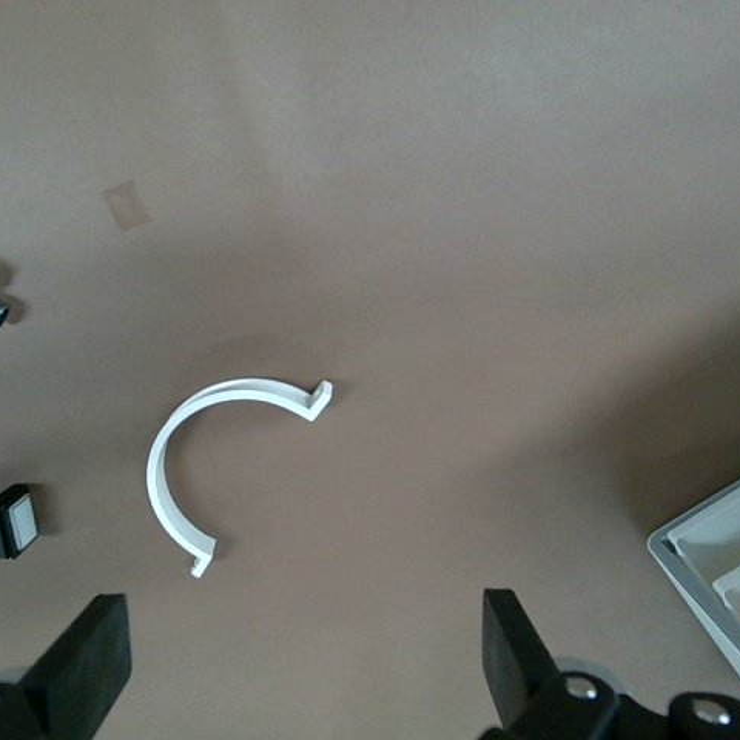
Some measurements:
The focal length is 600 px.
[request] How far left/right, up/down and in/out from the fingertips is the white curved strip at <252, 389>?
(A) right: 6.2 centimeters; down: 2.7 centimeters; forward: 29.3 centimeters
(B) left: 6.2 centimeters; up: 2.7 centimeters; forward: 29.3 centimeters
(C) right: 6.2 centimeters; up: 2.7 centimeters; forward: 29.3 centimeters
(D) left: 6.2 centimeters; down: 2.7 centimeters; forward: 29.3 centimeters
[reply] B
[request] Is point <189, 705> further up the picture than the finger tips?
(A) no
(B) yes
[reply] A
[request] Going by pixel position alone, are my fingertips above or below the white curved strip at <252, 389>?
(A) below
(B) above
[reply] A
